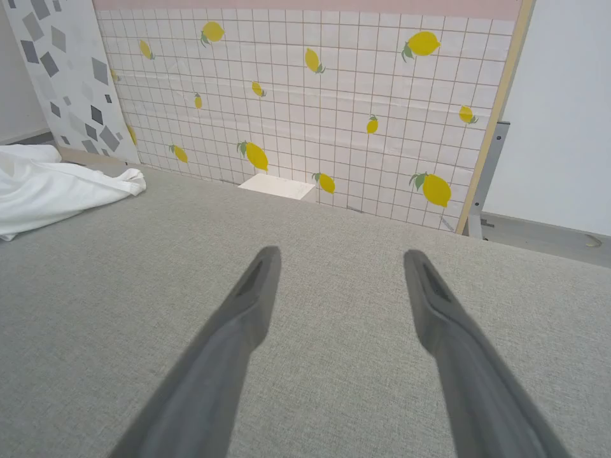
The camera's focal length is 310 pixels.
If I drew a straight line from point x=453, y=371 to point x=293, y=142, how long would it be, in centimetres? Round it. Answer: 96 centimetres or so.
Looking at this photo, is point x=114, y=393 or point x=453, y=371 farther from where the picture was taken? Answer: Point x=114, y=393 is more distant.
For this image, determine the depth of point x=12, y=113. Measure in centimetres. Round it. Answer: It's roughly 146 centimetres from the lens.
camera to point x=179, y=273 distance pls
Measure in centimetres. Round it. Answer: About 33 centimetres.
